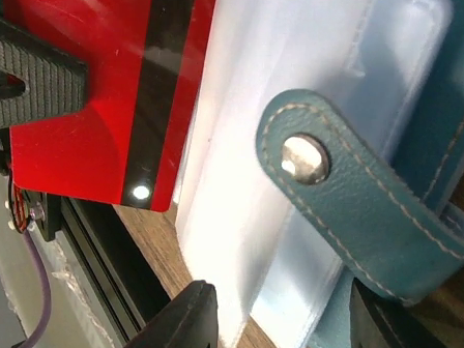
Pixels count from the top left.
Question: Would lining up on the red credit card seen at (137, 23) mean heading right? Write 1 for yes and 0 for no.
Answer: 0

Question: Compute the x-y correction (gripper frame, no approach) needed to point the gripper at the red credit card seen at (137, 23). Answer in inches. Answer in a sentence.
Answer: The in-plane displacement from the gripper axis to the red credit card seen at (137, 23) amounts to 1.6 inches to the left and 2.3 inches up.

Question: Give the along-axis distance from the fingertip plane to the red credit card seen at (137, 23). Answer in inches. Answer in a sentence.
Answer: The approach depth from the fingertips to the red credit card seen at (137, 23) is about 1.8 inches.

